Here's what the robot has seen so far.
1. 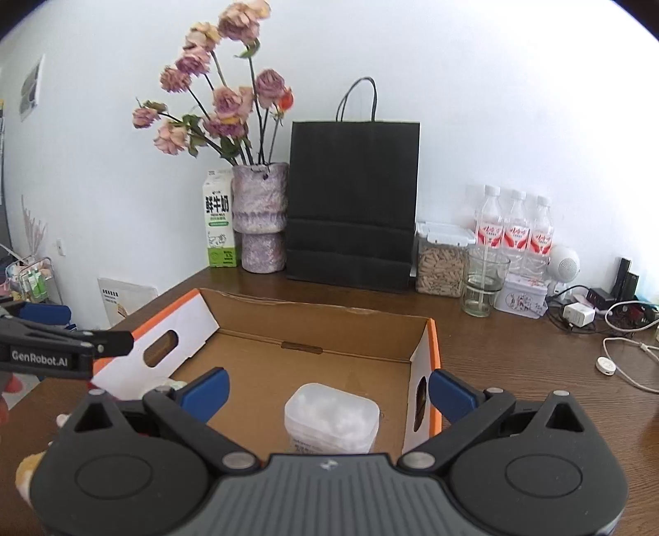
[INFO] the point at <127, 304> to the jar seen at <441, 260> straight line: 114.3 cm.
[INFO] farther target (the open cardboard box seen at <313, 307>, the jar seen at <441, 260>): The jar.
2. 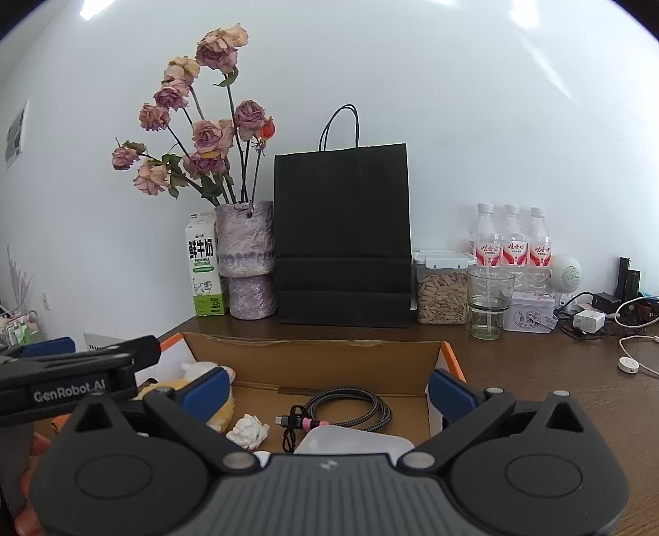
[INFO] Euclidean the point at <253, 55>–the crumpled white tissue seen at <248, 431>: 78.4 cm.
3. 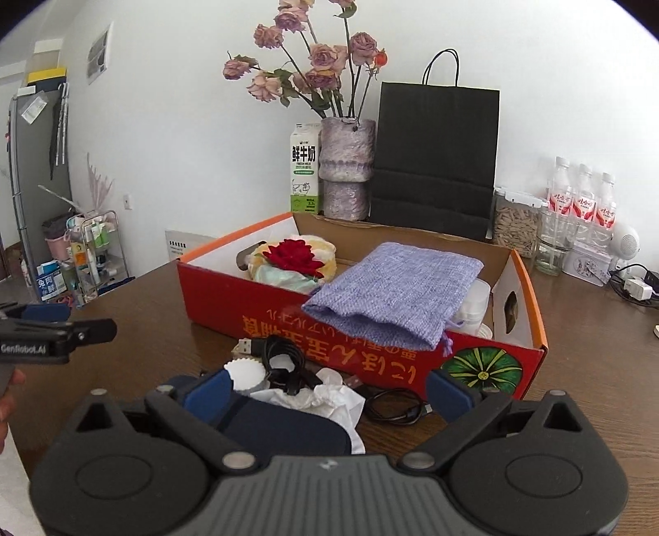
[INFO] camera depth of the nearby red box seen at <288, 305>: 23.1 cm.
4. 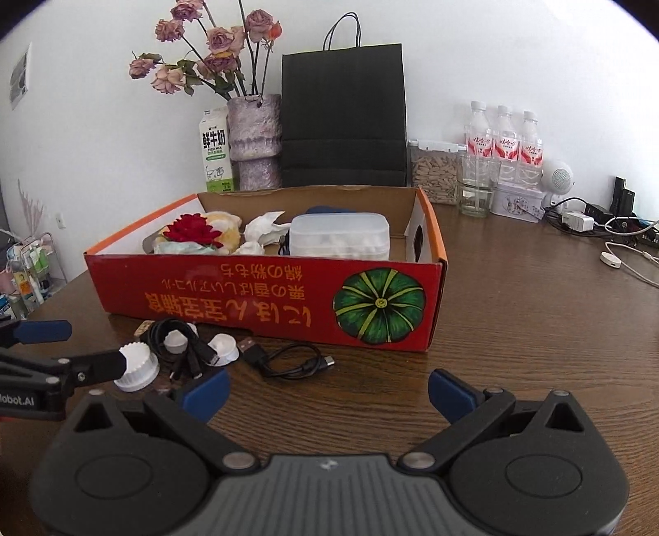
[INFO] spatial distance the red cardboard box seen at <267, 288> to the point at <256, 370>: 5.6 cm.
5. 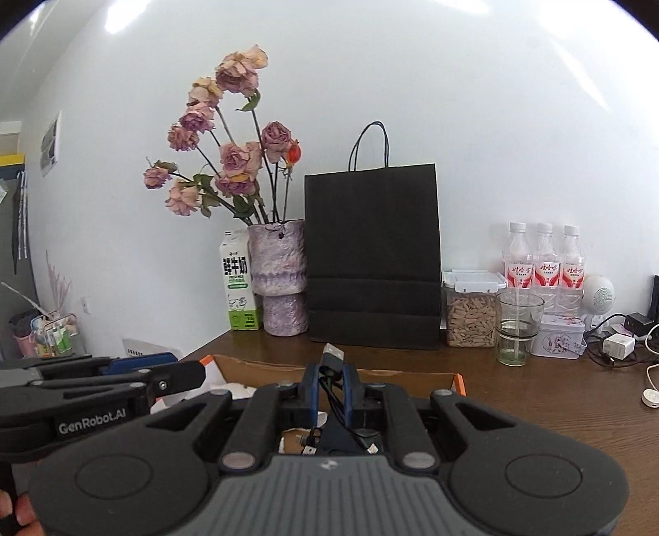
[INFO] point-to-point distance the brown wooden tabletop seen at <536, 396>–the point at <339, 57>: 75.1 cm.
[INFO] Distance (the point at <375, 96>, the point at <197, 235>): 59.1 cm.
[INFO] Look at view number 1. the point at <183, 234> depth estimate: 82.2 cm.
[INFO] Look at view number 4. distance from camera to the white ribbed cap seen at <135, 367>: 18.1 cm.
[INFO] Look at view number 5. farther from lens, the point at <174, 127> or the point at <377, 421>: The point at <174, 127>.
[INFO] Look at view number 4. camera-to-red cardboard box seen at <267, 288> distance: 20.2 cm.
